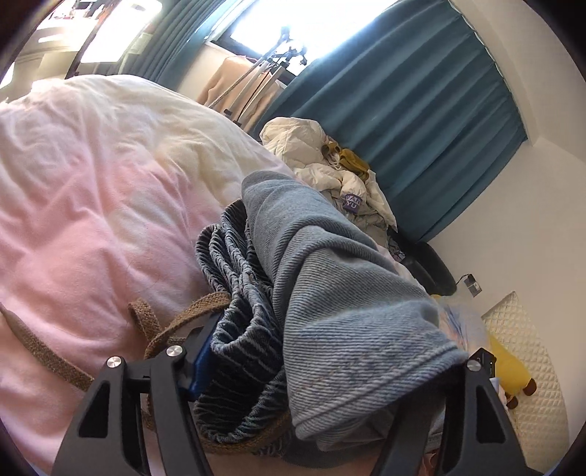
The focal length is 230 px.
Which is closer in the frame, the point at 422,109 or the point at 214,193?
the point at 214,193

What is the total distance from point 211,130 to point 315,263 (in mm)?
325

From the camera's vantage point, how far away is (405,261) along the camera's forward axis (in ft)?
3.648

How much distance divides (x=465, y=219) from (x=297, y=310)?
2.147m

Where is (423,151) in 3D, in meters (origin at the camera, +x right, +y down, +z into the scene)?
(0.955, -0.715, 1.317)

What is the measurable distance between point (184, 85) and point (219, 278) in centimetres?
152.9

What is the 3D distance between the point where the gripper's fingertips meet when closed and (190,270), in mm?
85

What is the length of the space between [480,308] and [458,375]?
1702mm

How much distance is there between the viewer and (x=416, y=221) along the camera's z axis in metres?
1.717

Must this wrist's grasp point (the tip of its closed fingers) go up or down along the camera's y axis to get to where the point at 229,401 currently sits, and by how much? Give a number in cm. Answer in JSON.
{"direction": "down", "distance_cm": 4.1}

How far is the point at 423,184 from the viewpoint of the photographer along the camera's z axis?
1.486 m

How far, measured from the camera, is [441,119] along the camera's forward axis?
3.752 ft

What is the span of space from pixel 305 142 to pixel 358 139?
1.745ft

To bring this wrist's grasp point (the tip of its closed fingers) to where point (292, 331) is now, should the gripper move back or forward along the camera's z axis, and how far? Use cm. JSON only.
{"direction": "back", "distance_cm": 5.5}

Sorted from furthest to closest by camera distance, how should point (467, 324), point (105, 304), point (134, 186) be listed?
1. point (467, 324)
2. point (134, 186)
3. point (105, 304)

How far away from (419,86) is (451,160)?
25.26 inches

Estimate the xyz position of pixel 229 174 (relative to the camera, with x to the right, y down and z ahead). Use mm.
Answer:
(-85, -102, 284)

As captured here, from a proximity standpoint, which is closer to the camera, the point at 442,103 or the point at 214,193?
the point at 214,193

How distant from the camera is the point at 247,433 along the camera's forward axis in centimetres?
8.0

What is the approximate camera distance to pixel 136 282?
0.117m

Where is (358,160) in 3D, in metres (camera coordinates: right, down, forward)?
(0.345, -0.469, 1.078)

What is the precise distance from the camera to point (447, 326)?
0.665 m

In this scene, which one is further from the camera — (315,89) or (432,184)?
(432,184)

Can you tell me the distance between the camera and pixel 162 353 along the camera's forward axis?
72 millimetres

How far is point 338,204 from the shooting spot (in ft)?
3.313

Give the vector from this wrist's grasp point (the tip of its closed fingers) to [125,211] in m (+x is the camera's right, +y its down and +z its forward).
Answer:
(-0.133, -0.065, 0.011)

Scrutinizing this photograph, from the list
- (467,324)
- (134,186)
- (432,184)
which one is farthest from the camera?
(432,184)
